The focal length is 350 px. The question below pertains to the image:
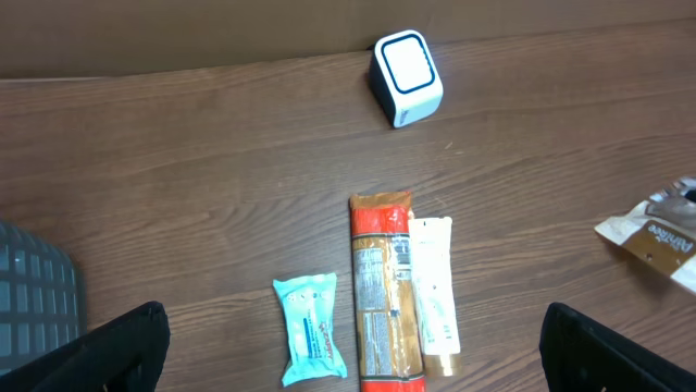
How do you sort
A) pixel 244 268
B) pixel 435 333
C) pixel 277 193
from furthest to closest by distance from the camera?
pixel 277 193 → pixel 244 268 → pixel 435 333

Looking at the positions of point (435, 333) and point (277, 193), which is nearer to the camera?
point (435, 333)

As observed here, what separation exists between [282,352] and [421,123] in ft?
1.37

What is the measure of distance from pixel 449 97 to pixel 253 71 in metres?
0.34

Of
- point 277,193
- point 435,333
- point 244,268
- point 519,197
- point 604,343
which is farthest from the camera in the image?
point 519,197

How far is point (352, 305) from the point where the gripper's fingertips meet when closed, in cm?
41.5

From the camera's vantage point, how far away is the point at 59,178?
50.6 centimetres

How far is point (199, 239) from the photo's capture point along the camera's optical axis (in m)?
0.50

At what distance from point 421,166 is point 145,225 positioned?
424 mm

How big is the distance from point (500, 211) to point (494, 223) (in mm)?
25

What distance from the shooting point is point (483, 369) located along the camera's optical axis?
0.48 m

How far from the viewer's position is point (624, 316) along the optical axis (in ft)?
1.74

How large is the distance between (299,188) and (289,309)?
0.18m

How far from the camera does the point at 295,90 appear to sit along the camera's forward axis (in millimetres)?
599

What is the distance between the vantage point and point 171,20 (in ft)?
1.69

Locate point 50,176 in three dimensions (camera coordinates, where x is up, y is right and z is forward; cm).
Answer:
(2.9, -43.3, 50.5)

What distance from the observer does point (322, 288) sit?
48.1 centimetres

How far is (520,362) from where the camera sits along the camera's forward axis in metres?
0.49

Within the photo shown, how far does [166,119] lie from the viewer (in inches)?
21.86

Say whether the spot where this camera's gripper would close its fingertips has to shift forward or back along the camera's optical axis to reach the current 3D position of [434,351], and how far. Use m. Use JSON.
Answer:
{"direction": "forward", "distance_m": 0.348}

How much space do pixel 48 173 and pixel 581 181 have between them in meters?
0.84

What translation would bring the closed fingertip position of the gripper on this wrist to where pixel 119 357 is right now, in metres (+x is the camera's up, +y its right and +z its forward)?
(-0.001, -0.049, -0.020)

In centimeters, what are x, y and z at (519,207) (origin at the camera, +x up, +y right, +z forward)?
(-1.7, 27.6, 57.2)

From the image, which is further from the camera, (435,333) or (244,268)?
(244,268)

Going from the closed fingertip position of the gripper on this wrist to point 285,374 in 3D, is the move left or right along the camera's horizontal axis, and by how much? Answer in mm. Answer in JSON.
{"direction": "left", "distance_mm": 79}

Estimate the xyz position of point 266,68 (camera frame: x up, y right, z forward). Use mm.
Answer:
(222, -143, 608)

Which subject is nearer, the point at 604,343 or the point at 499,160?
the point at 604,343
